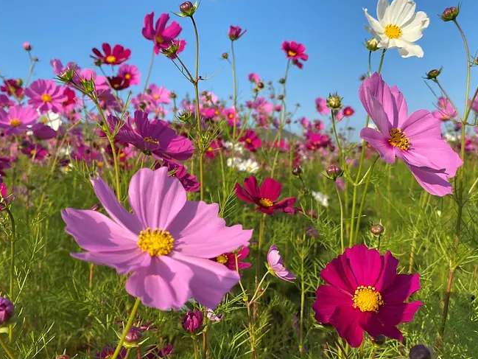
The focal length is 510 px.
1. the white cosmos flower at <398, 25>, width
Close to 65 millimeters.
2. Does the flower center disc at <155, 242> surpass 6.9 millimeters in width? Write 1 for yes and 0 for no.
1
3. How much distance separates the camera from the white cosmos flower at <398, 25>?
The camera is 468 millimeters from the white cosmos flower at <398, 25>.
